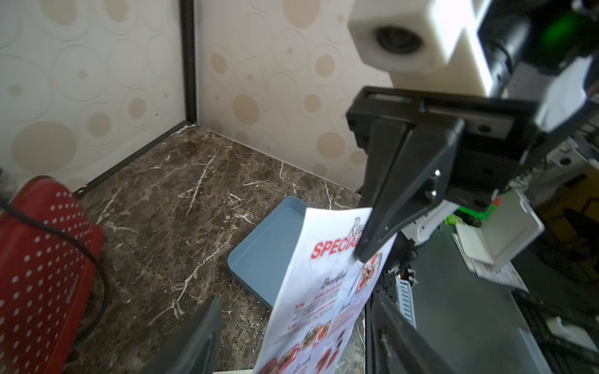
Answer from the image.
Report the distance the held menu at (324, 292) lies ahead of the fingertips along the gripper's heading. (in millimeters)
Estimated 19 millimeters.
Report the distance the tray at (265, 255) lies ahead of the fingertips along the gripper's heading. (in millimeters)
Estimated 320 millimeters.
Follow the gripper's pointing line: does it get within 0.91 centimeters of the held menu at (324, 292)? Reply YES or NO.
NO
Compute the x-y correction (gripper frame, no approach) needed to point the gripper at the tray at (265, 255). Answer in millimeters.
Move the gripper 76 millimeters to the left and 280 millimeters down.
